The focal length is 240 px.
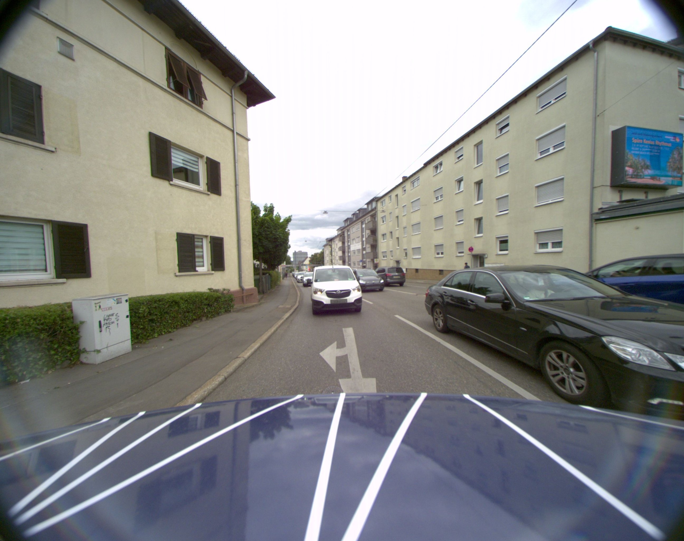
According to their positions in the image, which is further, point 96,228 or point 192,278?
point 192,278

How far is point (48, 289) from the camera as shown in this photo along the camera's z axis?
17.3ft

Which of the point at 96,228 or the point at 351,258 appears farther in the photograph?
the point at 351,258

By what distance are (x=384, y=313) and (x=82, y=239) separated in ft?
28.0

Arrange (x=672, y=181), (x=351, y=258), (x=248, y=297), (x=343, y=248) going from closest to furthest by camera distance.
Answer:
(x=248, y=297), (x=672, y=181), (x=351, y=258), (x=343, y=248)

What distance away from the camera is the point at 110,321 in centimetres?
399

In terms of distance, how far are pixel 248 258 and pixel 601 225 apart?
17277mm

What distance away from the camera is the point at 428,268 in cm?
2723

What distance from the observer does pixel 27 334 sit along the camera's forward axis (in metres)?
3.08

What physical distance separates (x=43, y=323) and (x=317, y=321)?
5746 millimetres

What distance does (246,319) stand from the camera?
7971 millimetres

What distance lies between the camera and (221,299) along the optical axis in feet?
25.7

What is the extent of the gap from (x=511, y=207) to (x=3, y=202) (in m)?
22.3

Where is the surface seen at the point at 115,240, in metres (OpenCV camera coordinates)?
(-6.05, -0.87, 6.37)

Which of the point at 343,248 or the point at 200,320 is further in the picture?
the point at 343,248

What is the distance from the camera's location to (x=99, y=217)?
606 cm

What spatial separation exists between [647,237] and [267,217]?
19.5m

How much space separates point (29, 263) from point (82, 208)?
5.12 ft

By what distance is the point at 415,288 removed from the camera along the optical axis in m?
18.4

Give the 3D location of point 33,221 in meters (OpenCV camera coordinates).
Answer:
(-6.59, -1.09, 5.11)

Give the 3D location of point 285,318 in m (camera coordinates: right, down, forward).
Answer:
(-1.99, 1.56, 8.22)

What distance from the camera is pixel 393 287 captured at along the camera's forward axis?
19.5 m

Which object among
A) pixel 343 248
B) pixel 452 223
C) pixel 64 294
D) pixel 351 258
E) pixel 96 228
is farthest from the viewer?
pixel 343 248
